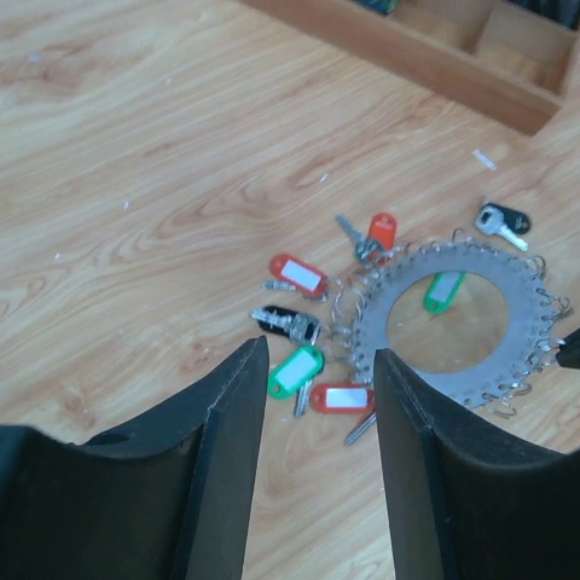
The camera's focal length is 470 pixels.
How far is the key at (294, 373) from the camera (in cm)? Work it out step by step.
Physical size ≈ 2.1 cm
Endpoints: (284, 361), (303, 383)
Size in the image = sqrt((303 - 284)^2 + (383 - 361)^2) = 29 px
Distance from the camera = focal length * physical size / size in the image = 470 * 2.1 / 29 = 34.0 cm
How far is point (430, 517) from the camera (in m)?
0.07
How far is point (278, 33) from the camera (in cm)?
45.1
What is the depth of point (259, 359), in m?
0.13
